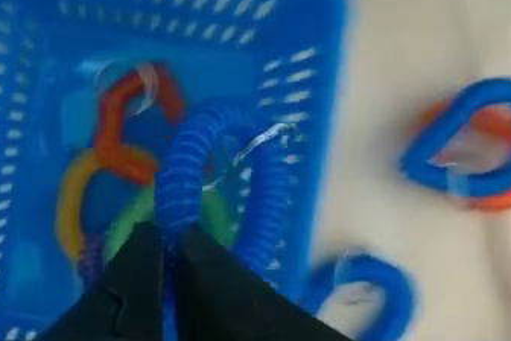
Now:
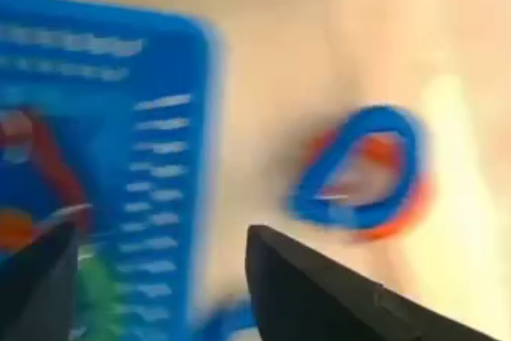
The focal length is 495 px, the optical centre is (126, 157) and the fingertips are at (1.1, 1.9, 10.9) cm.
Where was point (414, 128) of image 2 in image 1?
out of view
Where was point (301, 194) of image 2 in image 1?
[412, 159]
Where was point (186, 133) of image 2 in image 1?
[314, 83]
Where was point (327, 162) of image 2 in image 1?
[442, 129]
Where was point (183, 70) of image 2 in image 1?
[317, 28]
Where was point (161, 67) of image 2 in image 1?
[294, 27]
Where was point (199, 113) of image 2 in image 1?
[331, 66]
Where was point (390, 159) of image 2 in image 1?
[506, 131]
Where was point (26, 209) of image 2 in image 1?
[151, 148]
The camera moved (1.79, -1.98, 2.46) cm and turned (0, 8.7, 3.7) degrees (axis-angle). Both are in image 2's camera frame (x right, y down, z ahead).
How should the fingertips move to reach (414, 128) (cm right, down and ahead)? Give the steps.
Same point in image 1: out of view, so can't triangulate
Estimated depth ≈ 18.3 cm
Right of the camera ≈ 10.8 cm
Down from the camera ≈ -1.1 cm
From the fingertips = (right, down, depth) - fingertips = (10.8, -1.1, 18.3) - (1.1, 1.9, 10.9) = (9.7, -3.0, 7.4) cm
Would the fingertips close on that exact spot? no
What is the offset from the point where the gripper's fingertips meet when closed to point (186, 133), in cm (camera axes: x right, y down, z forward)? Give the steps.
Same point in image 1: (314, 83)
Lens distortion: small
Corrected for the turn = (314, 83) rotated by (0, -8.7, -3.7) degrees = (227, 77)
Shift in y = 77 - 133 = -56 px
Pixels from centre = 77 - 157 = -80 px
Depth = (focal length × move down - pixels from centre × move ahead) / shift = (495 × (-1.98) - (-80) × 2.46) / (-56) = (-980.1 - (-196.8)) / (-56) = -783.3 / (-56) = 14.0 cm
Right of the camera = (x - centre x) × depth / focal length = (186 - 126) × 14.0 / 495 = 1.7 cm
Down from the camera = (y - centre y) × depth / focal length = (133 - 157) × 14.0 / 495 = -0.7 cm
From the fingertips = (right, down, depth) - fingertips = (1.7, -0.7, 14.0) - (1.1, 1.9, 10.9) = (0.6, -2.6, 3.1) cm
Would the fingertips close on that exact spot? no
